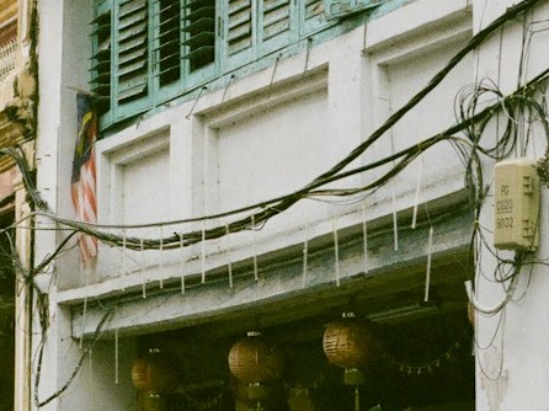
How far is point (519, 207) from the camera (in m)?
8.625
